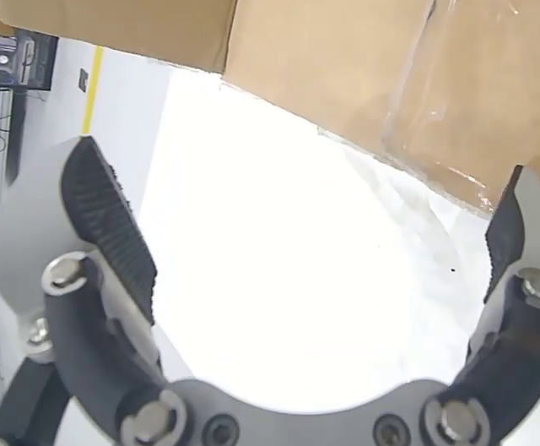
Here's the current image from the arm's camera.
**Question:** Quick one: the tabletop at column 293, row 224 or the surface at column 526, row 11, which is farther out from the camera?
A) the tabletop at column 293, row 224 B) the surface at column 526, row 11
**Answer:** A) the tabletop at column 293, row 224

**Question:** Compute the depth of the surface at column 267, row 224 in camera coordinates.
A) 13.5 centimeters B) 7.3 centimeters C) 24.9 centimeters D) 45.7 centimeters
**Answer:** D) 45.7 centimeters

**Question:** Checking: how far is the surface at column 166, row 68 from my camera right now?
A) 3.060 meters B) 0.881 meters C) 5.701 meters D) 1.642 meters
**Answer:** D) 1.642 meters

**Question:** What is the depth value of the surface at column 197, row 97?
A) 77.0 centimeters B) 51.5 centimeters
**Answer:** B) 51.5 centimeters

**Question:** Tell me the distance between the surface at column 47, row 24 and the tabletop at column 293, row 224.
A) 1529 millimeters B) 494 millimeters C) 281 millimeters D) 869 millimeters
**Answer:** C) 281 millimeters

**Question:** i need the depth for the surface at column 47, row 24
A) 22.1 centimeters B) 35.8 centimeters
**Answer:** A) 22.1 centimeters

